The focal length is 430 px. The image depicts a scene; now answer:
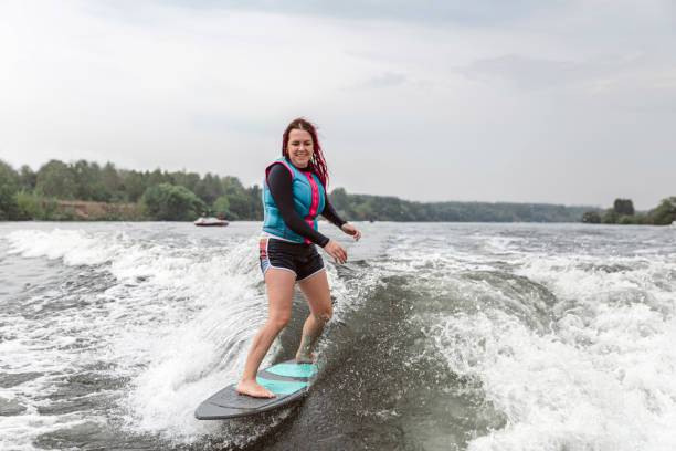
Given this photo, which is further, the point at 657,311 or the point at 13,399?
the point at 657,311

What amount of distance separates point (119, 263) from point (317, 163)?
1141cm

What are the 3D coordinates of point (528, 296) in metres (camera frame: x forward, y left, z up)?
(7.72, -3.41, -1.28)

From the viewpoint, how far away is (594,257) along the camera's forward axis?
16.3m

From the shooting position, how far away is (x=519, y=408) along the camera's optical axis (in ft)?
11.8

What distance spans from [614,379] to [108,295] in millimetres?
9018

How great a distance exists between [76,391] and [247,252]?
6.41 meters

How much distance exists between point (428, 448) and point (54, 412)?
3261 millimetres

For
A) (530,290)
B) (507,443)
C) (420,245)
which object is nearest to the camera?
(507,443)

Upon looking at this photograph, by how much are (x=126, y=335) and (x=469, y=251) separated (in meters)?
14.8

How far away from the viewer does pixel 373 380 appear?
4.33m

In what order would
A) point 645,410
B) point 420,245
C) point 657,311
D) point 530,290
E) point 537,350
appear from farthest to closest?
1. point 420,245
2. point 530,290
3. point 657,311
4. point 537,350
5. point 645,410

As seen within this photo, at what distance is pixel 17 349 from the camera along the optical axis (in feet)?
18.6

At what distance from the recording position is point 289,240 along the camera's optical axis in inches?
145

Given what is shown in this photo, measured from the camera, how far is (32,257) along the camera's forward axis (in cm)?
1738

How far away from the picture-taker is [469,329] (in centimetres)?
518

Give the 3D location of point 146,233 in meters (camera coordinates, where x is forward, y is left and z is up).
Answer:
(37.50, 16.67, -0.72)

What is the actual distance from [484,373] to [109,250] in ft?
49.6

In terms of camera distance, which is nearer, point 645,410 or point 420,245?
point 645,410

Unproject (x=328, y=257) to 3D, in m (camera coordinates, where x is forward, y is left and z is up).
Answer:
(11.20, 0.24, -0.82)

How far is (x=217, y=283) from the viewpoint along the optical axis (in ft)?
31.1

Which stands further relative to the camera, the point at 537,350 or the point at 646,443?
the point at 537,350

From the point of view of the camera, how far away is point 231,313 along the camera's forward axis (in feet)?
19.7
